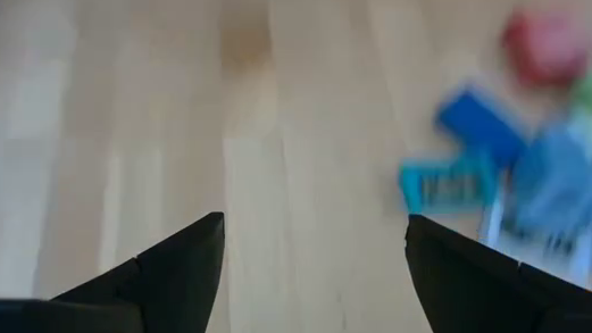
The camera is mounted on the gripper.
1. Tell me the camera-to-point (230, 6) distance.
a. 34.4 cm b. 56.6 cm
a
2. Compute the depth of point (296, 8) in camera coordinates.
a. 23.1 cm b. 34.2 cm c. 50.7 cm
b
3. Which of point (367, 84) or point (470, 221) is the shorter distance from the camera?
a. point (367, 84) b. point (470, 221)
b
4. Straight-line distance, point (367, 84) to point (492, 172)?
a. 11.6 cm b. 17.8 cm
a
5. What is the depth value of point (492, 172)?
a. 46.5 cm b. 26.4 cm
b
